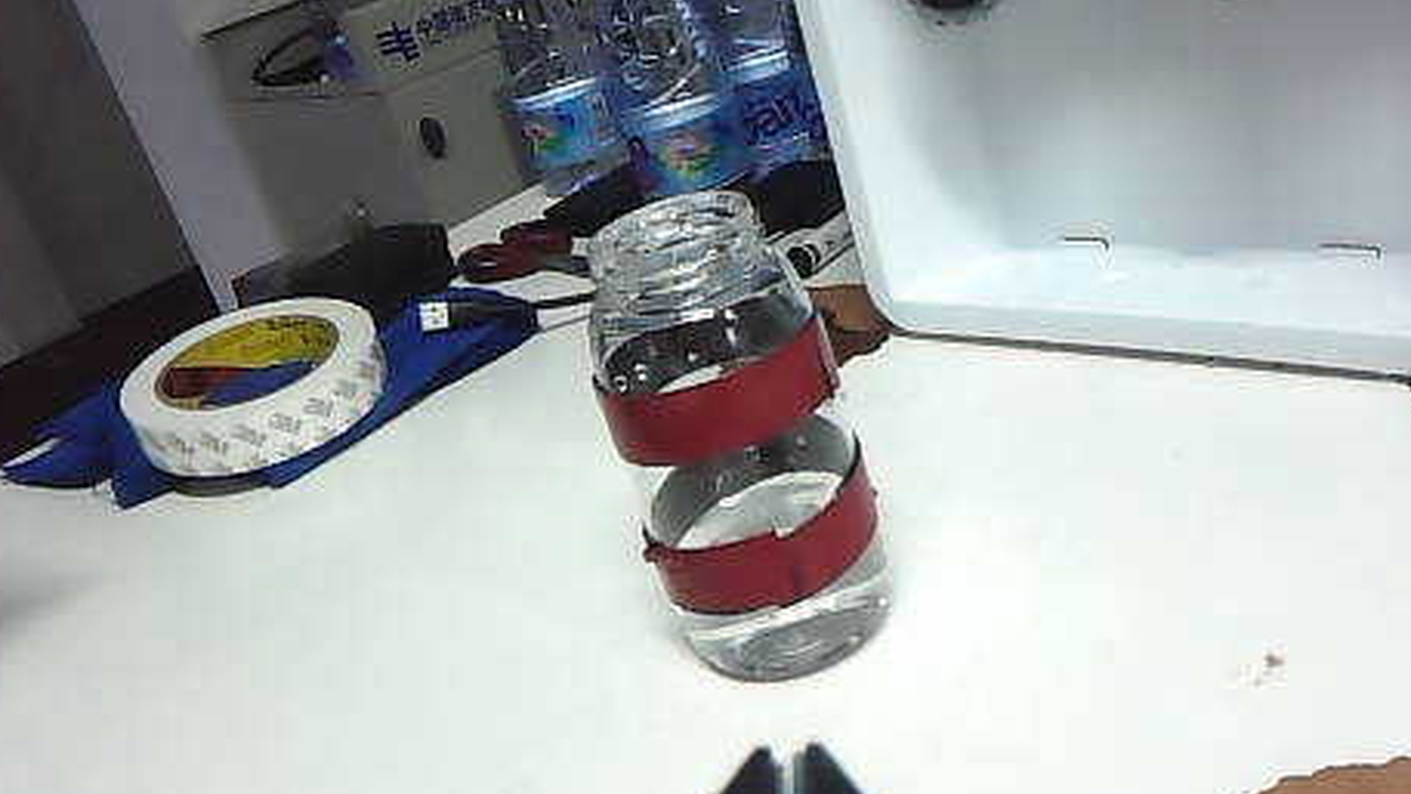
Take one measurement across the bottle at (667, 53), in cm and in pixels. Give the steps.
Physical size ~ 6.2 cm
Opposite edges: (606, 74), (711, 39)
Size in the image = sqrt((711 - 606)**2 + (74 - 39)**2) = 111 px
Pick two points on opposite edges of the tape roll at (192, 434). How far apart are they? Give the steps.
Physical size ~ 11.4 cm
Opposite edges: (133, 431), (377, 344)
Size in the image = sqrt((377 - 133)**2 + (431 - 344)**2) = 259 px
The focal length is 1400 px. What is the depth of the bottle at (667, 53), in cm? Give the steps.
Distance from the camera = focal length * physical size / size in the image = 1400 * 6.2 / 111 = 78.2 cm
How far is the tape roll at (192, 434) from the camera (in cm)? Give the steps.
Distance from the camera = focal length * physical size / size in the image = 1400 * 11.4 / 259 = 61.6 cm
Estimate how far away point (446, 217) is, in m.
2.118
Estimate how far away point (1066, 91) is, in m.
0.514
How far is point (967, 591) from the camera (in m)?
0.414
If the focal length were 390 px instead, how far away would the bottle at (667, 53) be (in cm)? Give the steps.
Distance from the camera = focal length * physical size / size in the image = 390 * 6.2 / 111 = 21.8 cm
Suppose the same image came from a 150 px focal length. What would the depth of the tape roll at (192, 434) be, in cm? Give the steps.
Distance from the camera = focal length * physical size / size in the image = 150 * 11.4 / 259 = 6.6 cm
